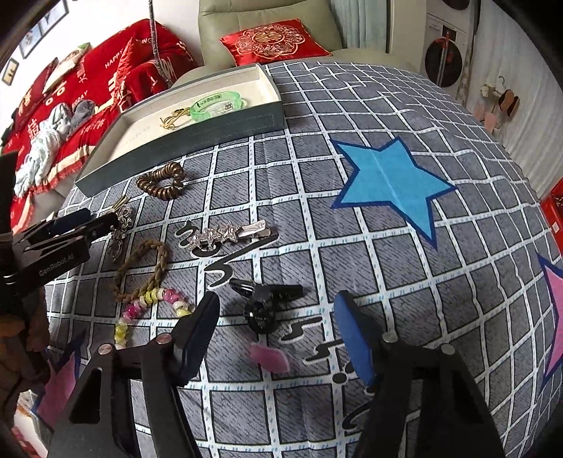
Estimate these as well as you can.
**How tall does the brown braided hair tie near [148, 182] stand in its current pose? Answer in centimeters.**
1.9 cm

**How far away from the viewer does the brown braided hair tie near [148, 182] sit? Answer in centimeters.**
18.3 cm

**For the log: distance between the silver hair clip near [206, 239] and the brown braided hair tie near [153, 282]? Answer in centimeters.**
5.2 cm

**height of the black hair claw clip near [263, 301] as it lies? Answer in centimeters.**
1.6 cm

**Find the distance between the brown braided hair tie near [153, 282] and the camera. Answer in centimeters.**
14.0 cm

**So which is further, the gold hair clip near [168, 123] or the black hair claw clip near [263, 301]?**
The gold hair clip

